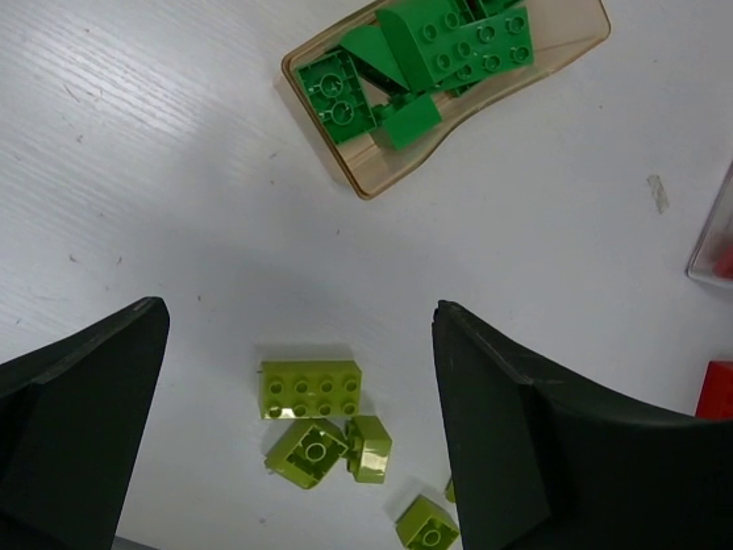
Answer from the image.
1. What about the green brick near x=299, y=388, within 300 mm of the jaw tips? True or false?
True.
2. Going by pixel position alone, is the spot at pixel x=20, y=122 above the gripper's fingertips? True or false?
True.
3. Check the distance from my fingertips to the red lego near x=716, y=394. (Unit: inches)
Approx. 16.7 in.
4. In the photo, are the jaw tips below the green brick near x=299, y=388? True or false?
False.
